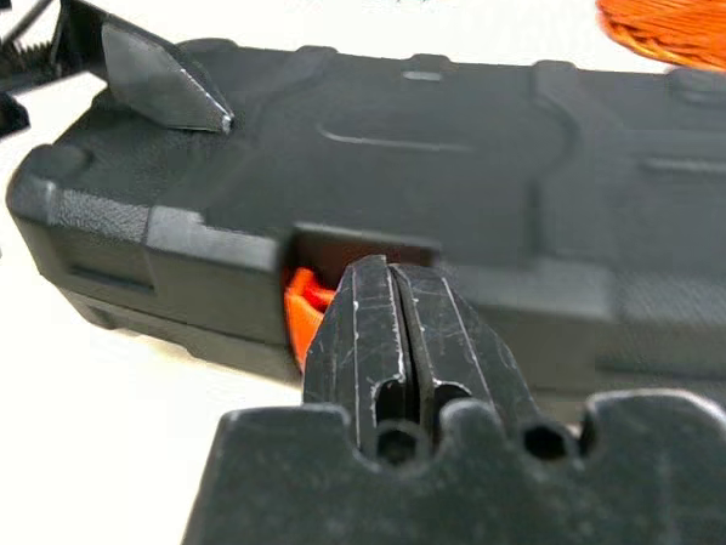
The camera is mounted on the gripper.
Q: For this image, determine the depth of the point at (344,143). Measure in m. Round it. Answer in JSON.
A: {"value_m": 0.16}
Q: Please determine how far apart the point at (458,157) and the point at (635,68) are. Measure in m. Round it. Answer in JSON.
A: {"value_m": 0.25}
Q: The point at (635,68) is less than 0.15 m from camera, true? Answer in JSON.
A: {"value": false}
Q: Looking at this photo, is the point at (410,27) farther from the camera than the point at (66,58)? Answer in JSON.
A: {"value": true}
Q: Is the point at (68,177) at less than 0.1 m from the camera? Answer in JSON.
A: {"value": false}
